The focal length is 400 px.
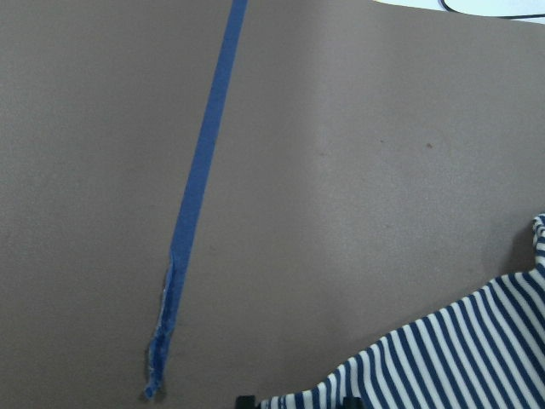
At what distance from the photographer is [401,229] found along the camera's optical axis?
198 millimetres

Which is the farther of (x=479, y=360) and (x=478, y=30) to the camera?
(x=478, y=30)

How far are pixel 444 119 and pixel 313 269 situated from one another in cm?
12.3

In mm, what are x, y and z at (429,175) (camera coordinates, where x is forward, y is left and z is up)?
(214, -84, 17)

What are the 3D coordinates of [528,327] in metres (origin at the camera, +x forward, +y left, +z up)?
(0.178, -0.116, -0.055)

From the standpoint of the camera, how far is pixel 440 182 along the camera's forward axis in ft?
0.694

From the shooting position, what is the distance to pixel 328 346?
0.558 ft

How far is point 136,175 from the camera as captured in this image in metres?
0.204

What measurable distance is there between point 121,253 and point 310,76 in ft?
0.491

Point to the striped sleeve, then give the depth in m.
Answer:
(444, 359), 0.170 m

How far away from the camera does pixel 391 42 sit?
0.853 ft

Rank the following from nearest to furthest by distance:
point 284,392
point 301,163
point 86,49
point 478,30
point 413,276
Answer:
point 284,392, point 413,276, point 301,163, point 86,49, point 478,30

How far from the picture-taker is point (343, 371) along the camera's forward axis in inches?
6.43

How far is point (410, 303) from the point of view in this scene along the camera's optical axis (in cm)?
18.0

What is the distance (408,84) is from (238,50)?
0.354ft

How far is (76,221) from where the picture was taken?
191 mm

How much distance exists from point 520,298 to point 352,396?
3.67 inches
